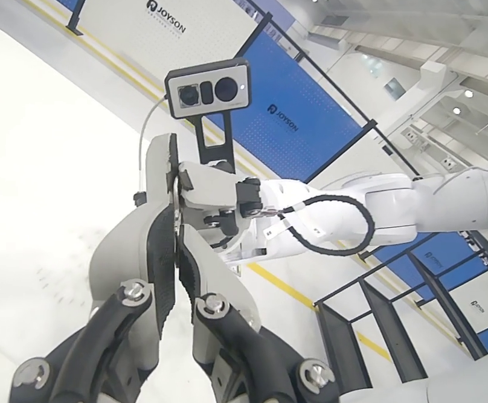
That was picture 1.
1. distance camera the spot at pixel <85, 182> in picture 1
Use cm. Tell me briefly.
Maybe 40.1 cm.
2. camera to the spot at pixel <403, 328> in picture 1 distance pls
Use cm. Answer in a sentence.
It's 209.2 cm away.
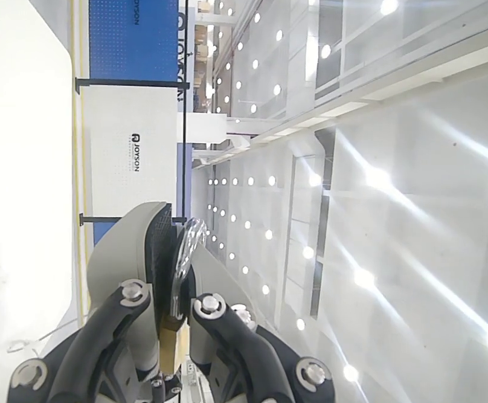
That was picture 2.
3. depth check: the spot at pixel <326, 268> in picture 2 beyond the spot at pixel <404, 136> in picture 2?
yes
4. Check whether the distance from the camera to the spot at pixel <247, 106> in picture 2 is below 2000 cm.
yes
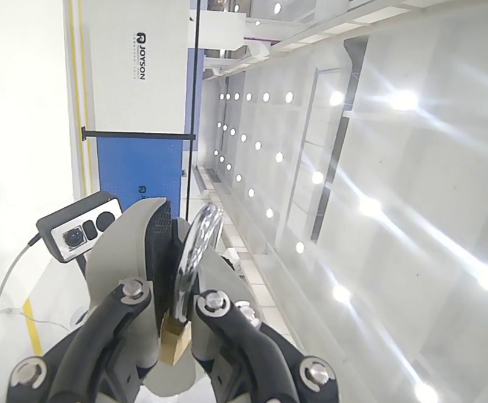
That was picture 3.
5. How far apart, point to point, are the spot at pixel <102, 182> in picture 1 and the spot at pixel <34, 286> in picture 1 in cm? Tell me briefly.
Roughly 22.4 cm.
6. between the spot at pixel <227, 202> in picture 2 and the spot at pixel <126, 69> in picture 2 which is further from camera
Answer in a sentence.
My answer is the spot at pixel <227, 202> in picture 2.
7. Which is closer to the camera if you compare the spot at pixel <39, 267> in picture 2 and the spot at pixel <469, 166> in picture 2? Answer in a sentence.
The spot at pixel <39, 267> in picture 2 is closer.
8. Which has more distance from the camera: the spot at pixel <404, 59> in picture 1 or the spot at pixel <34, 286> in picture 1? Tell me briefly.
Looks like the spot at pixel <404, 59> in picture 1.
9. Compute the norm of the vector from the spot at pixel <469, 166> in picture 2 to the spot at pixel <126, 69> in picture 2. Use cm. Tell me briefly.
Best guess: 596.6 cm.
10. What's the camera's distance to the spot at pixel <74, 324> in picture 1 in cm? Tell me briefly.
Approximately 25.1 cm.
